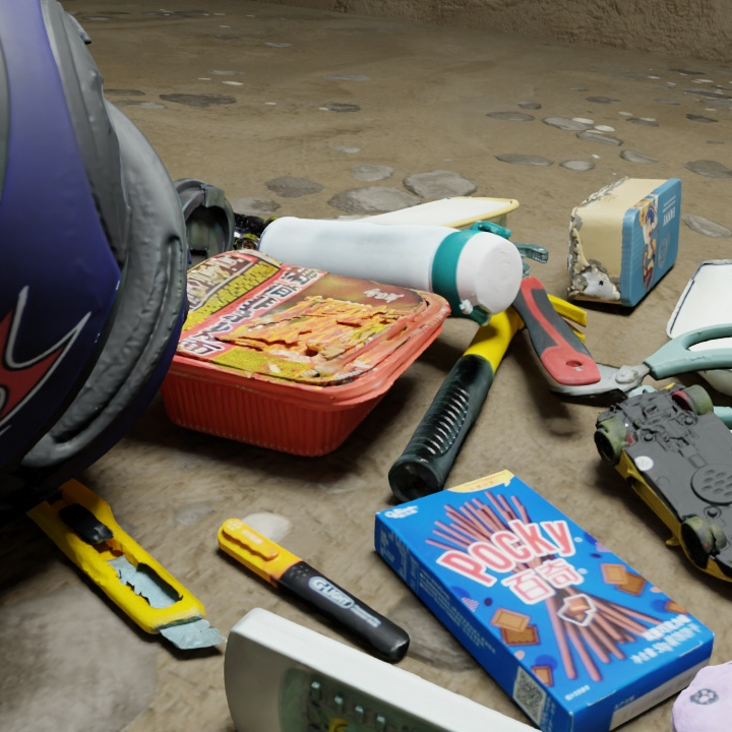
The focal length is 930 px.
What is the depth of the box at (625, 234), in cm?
85.5
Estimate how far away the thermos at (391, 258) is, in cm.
70.6
